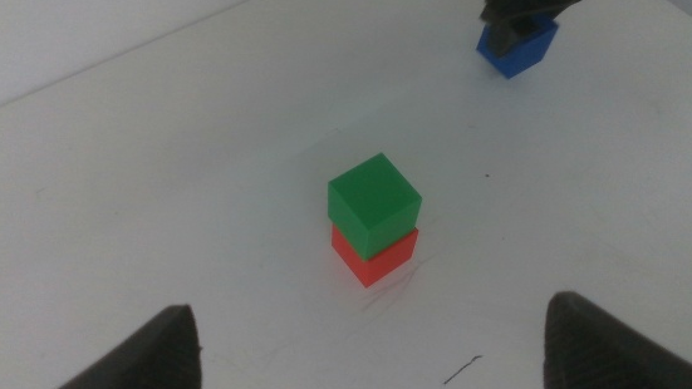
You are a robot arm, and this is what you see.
Which has the lower depth value, point column 415, row 69 or the red cube at column 381, row 259?
the red cube at column 381, row 259

Compared to point column 261, row 255, how much farther from the lens is point column 178, row 14, in cm?
13.0 cm

What is the depth value of point column 472, row 14, in cm?
71.3 cm

does the camera sit more than 29 cm from point column 142, row 220
yes

Estimate how far from the lens point column 286, row 141 is. (Unit: cm)
59.4 cm

